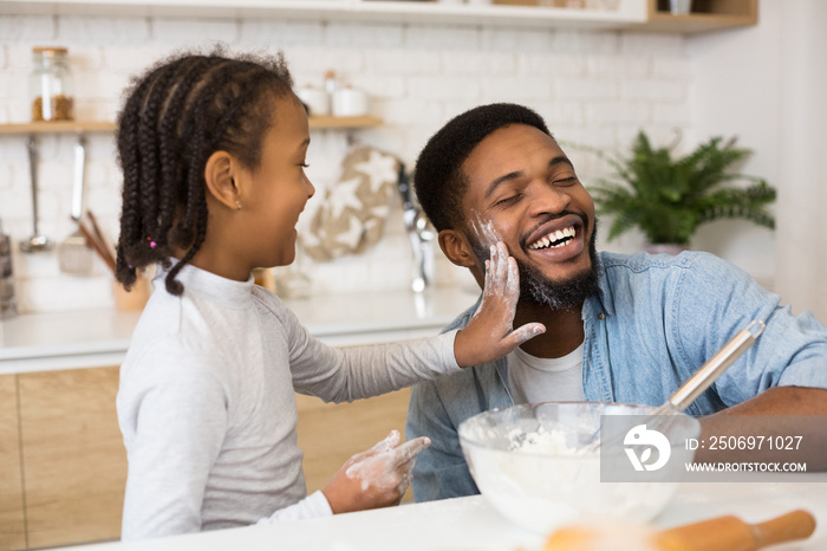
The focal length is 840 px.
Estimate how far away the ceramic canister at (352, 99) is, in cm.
270.1
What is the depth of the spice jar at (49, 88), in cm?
244.7
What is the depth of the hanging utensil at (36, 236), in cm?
256.1
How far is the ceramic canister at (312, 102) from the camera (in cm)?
266.6
